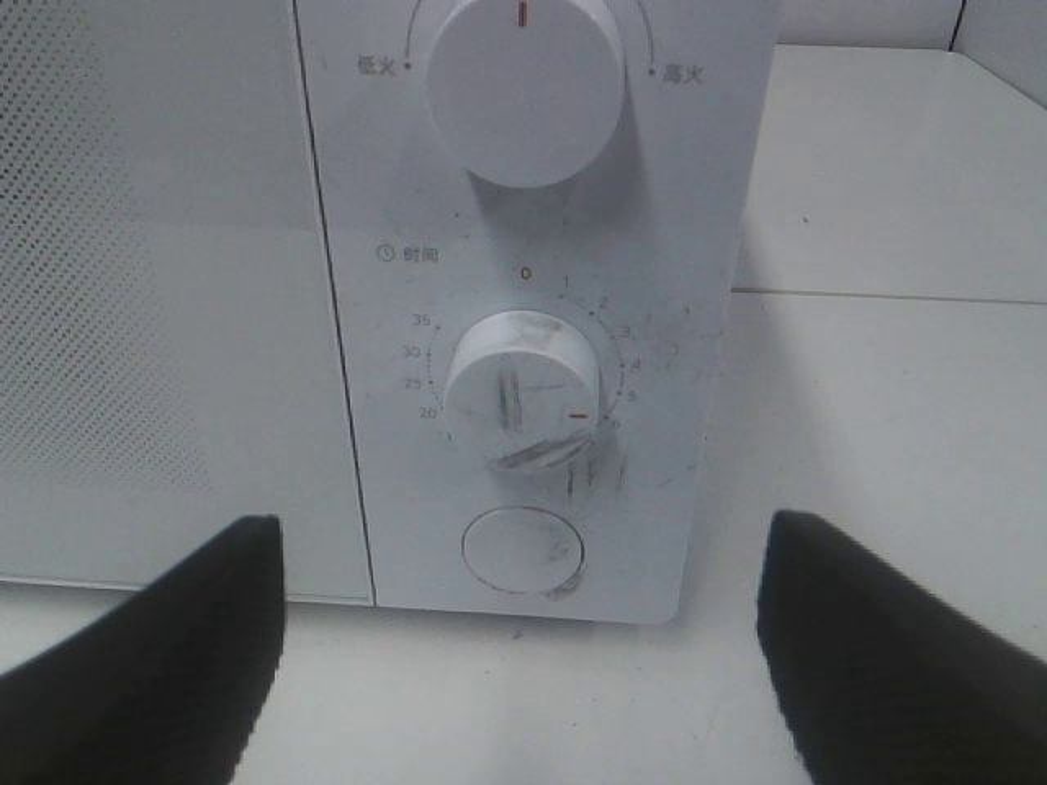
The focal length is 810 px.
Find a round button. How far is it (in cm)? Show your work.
Pixel: (521, 548)
Endpoints: (463, 550), (583, 550)
Span in pixels = 583 - 463 = 120 px
Physical span: about 3.5 cm
Depth = focal length * physical span / span in pixels = 810 * 3.5 / 120 = 23.6 cm
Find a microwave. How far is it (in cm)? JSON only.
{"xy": [365, 270], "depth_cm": 19.3}
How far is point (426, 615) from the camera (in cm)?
27.5
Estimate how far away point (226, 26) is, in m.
0.166
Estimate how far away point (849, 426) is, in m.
0.372
